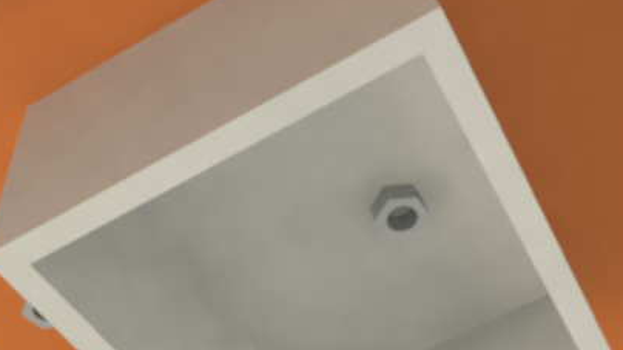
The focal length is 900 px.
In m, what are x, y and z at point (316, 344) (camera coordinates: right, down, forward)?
(0.002, 0.063, 0.331)

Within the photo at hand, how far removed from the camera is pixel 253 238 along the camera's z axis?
0.300m

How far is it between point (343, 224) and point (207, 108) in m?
0.106

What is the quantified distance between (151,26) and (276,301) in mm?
110

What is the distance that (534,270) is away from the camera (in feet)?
1.060

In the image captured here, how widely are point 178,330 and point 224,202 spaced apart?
0.148ft

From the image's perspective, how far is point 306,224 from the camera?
0.984ft

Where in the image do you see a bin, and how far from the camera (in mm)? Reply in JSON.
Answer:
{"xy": [292, 245], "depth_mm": 304}

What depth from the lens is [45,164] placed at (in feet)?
0.753

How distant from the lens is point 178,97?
21.9cm

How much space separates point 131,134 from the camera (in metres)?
0.216

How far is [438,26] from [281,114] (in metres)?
0.038

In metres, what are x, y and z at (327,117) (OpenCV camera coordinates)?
(0.005, -0.018, 0.278)

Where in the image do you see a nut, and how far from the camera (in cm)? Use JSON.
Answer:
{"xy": [400, 222], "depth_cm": 29.9}

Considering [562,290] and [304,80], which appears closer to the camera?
[304,80]

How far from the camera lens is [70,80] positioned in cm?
26.5

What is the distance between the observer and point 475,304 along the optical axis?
0.329 metres
